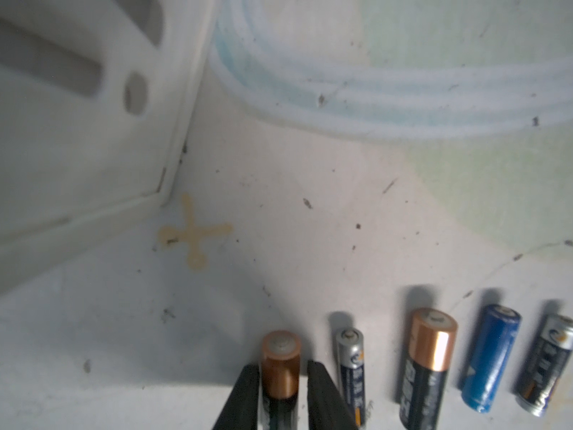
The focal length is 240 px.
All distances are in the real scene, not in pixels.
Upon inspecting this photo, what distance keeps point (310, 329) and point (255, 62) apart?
85 mm

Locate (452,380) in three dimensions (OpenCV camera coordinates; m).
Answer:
(0.073, 0.068, 0.103)

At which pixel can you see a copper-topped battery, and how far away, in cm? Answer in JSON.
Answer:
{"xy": [280, 358], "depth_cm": 7.9}

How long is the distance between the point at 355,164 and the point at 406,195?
21 mm

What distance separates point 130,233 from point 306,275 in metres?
0.06

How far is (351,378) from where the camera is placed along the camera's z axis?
8.7cm

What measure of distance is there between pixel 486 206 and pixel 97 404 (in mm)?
161

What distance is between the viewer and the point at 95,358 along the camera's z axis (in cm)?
8.5

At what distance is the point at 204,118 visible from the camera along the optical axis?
0.235ft

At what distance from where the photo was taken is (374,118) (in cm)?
7.6

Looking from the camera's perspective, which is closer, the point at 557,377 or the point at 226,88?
the point at 226,88

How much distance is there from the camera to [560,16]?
0.242ft

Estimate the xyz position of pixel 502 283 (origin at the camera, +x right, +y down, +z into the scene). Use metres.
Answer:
(0.085, 0.025, 0.094)

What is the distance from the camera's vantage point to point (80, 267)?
78 millimetres

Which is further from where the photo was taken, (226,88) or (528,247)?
(528,247)

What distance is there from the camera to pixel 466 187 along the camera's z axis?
0.08 m

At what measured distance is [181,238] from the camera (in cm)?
7.9
